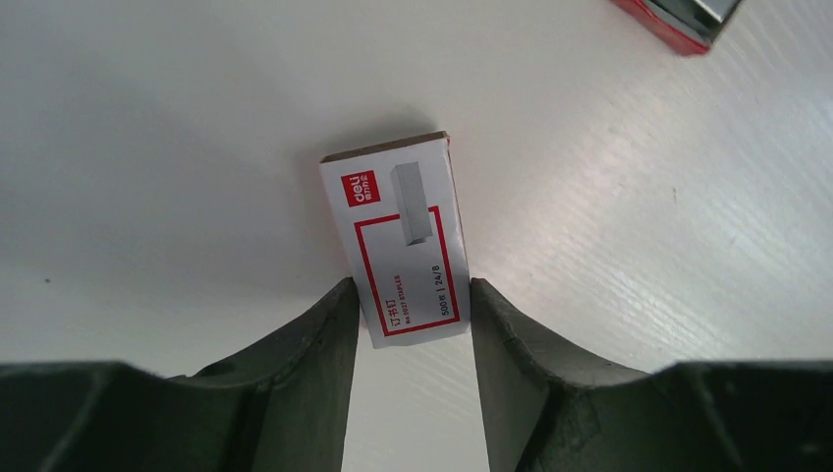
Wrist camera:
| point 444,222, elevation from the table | 1.8 cm |
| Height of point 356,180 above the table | 1.5 cm |
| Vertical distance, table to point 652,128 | 0.0 cm |
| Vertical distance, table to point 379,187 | 1.6 cm |
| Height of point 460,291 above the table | 1.8 cm |
